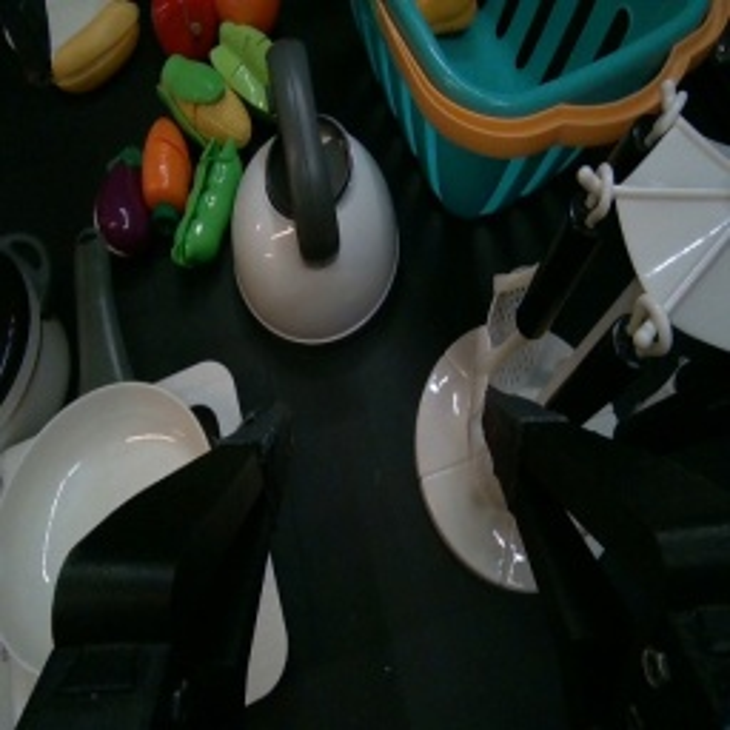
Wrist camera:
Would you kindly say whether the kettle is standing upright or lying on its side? Standing upright
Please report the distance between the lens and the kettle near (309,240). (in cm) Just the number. 24.8
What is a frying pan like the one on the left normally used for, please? Frying food
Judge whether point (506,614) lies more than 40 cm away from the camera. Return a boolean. false
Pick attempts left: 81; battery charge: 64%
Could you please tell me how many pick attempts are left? There are 81 pick attempts left.
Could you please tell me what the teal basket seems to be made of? Plastic
